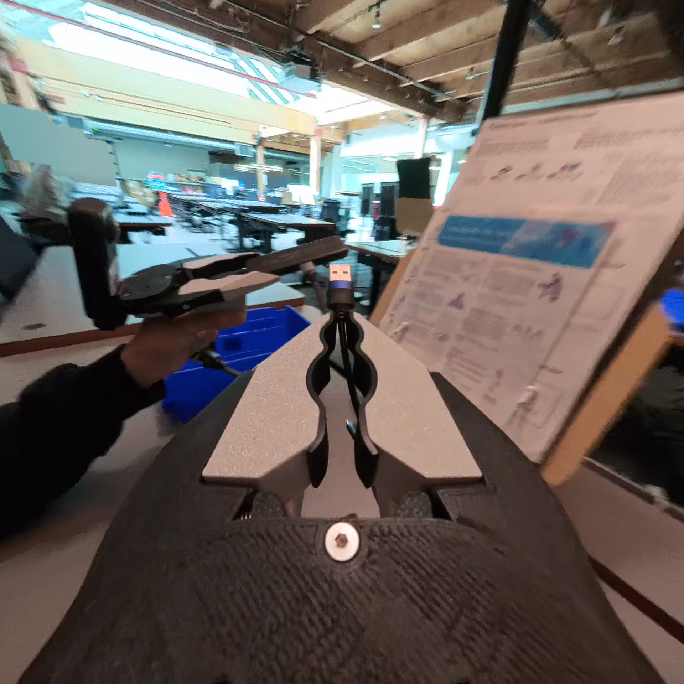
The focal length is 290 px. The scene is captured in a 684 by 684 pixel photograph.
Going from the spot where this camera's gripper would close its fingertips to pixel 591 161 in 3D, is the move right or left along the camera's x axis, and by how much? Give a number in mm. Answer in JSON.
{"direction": "right", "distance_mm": 305}

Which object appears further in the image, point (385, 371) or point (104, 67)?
point (104, 67)

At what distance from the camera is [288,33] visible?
4.503m

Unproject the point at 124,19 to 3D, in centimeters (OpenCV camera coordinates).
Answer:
(-303.2, -450.9, 400.7)

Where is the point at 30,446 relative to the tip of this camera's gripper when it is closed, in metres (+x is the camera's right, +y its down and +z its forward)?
(-0.316, 0.120, 0.139)

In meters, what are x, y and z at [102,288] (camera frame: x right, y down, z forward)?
(-0.227, -0.051, 0.273)

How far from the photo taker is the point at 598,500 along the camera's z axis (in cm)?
40.6

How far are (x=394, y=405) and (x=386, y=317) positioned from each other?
0.421m

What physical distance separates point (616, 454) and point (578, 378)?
1731mm

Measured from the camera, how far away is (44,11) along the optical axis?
3.766 meters

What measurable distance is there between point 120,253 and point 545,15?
5163 mm

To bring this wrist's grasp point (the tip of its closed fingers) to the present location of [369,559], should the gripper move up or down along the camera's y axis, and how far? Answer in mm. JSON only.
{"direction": "down", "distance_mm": 50}

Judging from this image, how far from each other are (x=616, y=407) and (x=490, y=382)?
114mm

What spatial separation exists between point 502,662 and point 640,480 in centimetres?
198.1

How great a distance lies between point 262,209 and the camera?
4274 mm

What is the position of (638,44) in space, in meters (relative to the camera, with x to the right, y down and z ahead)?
(4.138, -4.158, 4.009)

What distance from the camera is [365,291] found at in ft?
12.306

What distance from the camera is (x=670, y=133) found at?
31.2 cm

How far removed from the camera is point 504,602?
4.3 centimetres

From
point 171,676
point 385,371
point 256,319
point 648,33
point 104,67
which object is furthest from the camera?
point 104,67

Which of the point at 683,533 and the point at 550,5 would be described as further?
the point at 550,5

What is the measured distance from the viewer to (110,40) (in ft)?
14.065

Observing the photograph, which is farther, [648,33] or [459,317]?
[648,33]

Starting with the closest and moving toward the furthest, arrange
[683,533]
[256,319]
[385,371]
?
1. [385,371]
2. [683,533]
3. [256,319]

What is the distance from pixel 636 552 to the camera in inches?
13.63

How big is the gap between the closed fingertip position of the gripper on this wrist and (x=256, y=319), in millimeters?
563

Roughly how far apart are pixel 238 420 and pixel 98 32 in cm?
685.2
